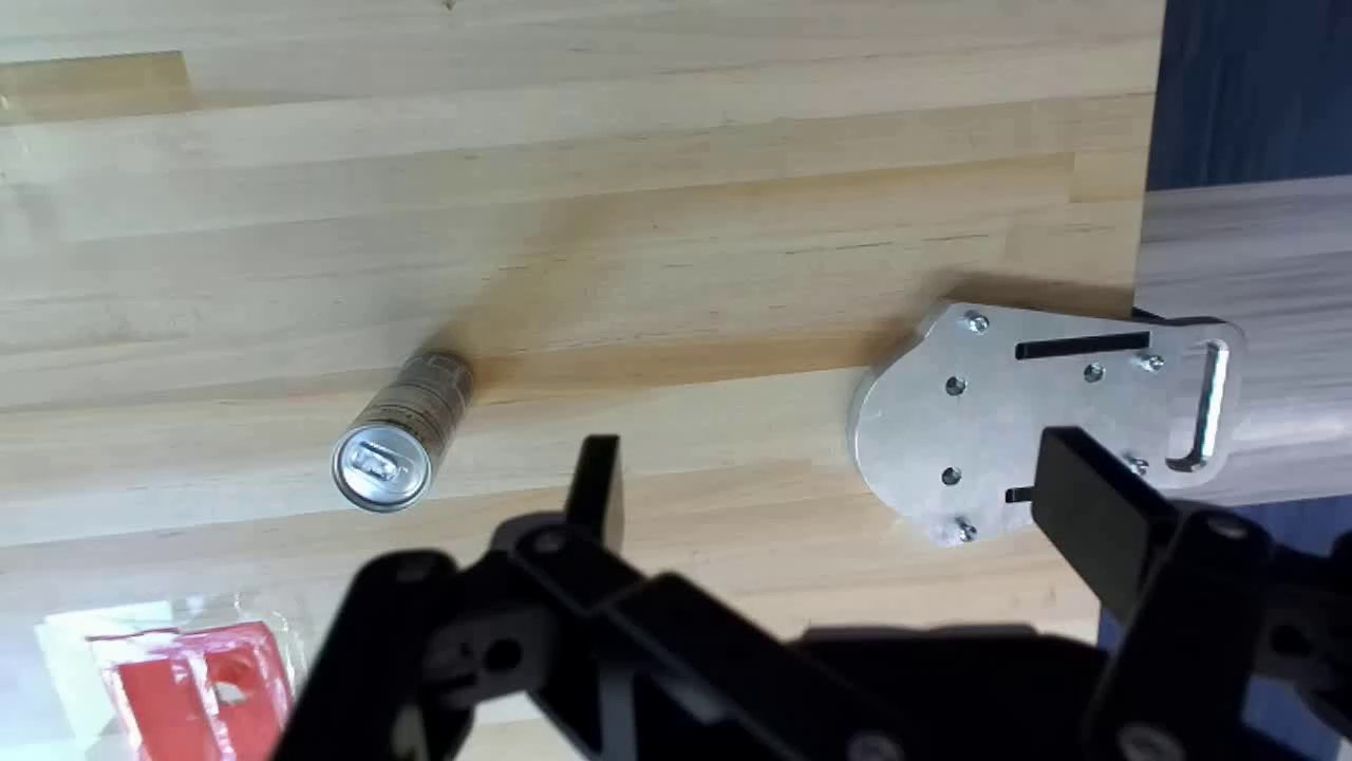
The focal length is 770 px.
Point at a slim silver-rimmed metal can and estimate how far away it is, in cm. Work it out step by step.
Position in the image: (392, 445)
Endpoints: (369, 402), (442, 456)
Size in pixels = sqrt((442 - 369)^2 + (456 - 402)^2) = 91 px
True size: about 4.9 cm
Depth = focal length * true size / size in pixels = 770 * 4.9 / 91 = 41.5 cm
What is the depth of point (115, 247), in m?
0.485
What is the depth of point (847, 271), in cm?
53.0
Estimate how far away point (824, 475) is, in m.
0.579
